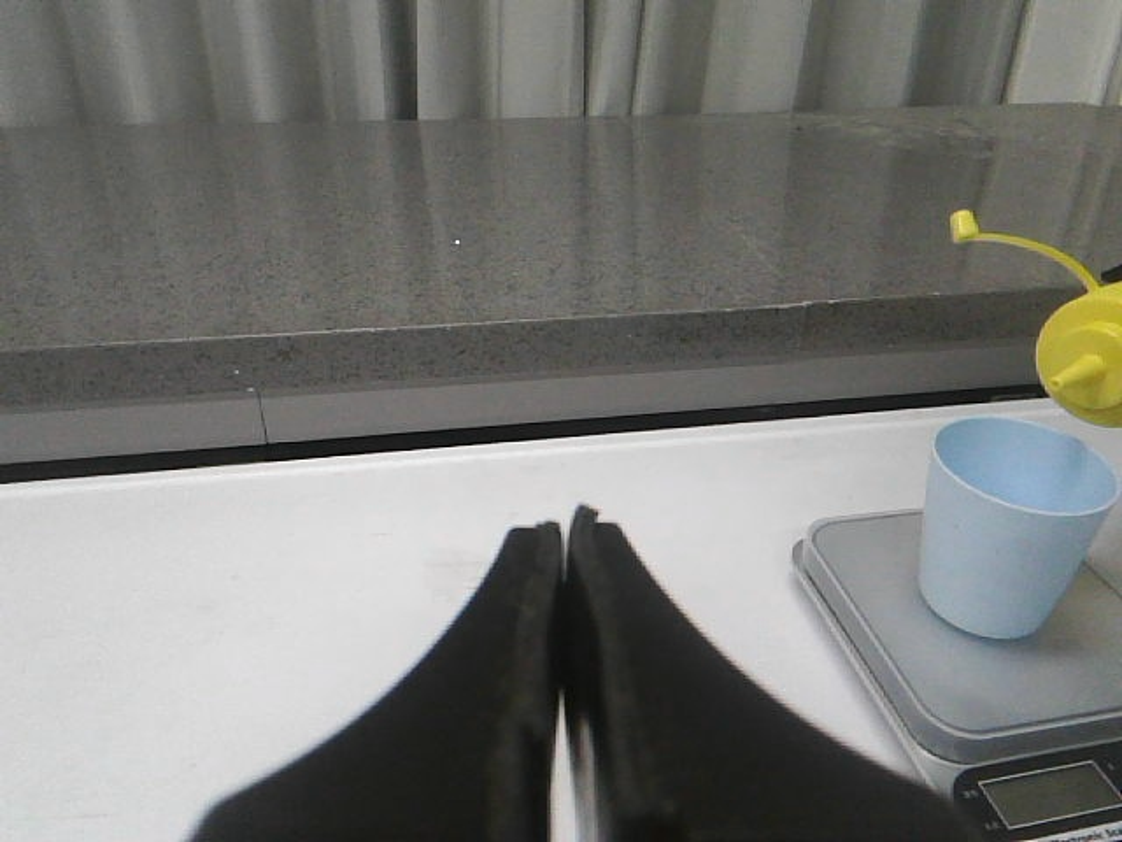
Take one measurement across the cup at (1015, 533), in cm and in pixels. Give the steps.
Physical size ≈ 10.0 cm
Edges: (998, 638), (1034, 424)
Apparent size = √((1034 − 998)² + (638 − 424)²) = 217 px
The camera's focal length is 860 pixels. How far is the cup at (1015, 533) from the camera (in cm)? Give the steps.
Depth = focal length × physical size / apparent size = 860 × 10.0 / 217 = 39.6 cm
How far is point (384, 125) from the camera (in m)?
1.062
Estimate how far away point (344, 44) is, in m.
1.050
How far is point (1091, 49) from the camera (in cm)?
118.5
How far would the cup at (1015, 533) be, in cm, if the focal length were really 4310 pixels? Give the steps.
Depth = focal length × physical size / apparent size = 4310 × 10.0 / 217 = 198.6 cm
